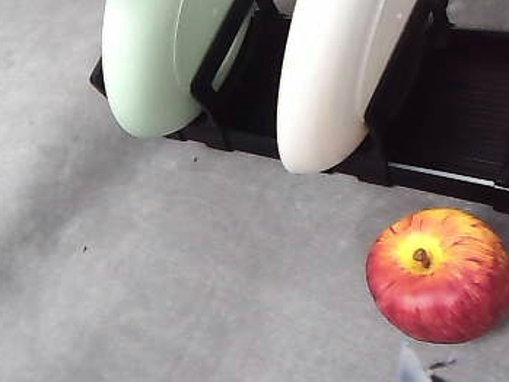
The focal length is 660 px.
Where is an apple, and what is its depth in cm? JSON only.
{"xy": [439, 277], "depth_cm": 33.7}
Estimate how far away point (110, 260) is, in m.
0.544
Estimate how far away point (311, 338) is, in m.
0.428
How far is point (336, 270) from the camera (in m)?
0.437
